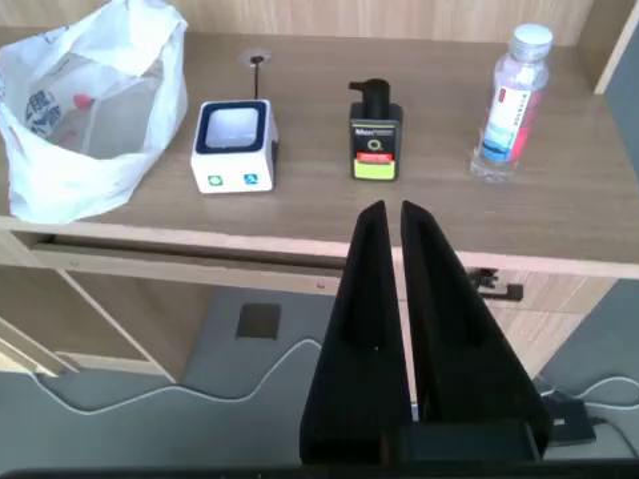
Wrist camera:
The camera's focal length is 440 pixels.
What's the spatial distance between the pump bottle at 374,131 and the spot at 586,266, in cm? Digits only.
30.0
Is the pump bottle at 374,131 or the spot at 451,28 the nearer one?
pump bottle at 374,131
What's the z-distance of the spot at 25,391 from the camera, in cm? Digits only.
124.2
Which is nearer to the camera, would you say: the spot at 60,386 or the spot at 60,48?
spot at 60,48
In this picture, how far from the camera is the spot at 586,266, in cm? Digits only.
49.0
